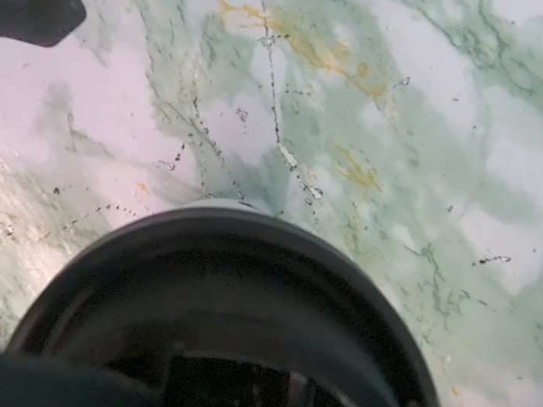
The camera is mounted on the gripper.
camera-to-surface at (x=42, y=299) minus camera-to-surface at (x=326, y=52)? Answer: About -10.8 cm
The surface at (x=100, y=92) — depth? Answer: About 19.1 cm
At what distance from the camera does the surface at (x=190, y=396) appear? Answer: About 8.3 cm
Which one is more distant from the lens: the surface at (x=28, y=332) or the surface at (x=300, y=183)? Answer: The surface at (x=300, y=183)
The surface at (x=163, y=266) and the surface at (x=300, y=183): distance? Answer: About 12.2 cm
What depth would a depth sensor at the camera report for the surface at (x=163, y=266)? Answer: About 9.0 cm
